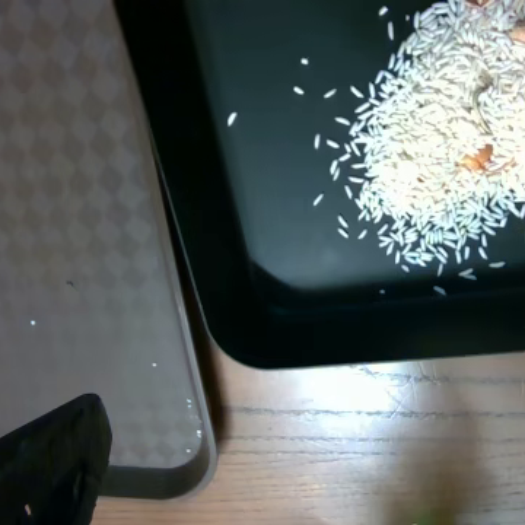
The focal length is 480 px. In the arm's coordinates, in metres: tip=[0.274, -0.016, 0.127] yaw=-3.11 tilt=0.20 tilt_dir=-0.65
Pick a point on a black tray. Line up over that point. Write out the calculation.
Black tray: pixel (289, 282)
Going straight down, the gripper lands at: (380, 248)
Error right in the image ≈ -0.045 m
Error up in the image ≈ -0.021 m
Image right, in the arm's axes = (cos(yaw), sin(yaw)) = (cos(-3.11), sin(-3.11)) = (-1.000, -0.032)
Image up, in the arm's axes = (-sin(yaw), cos(yaw)) = (0.032, -1.000)
Move = error right × image right + error up × image up = -0.045 × (-1.000, -0.032) + (-0.021) × (0.032, -1.000) = (0.044, 0.022) m
Target = tip + move = (0.274, -0.016) + (0.044, 0.022) = (0.318, 0.006) m
Distance to move = √(0.044² + 0.022²) = 0.049 m
Lined up before the move (within 0.02 m)? 0.049 ≥ 0.02, so no
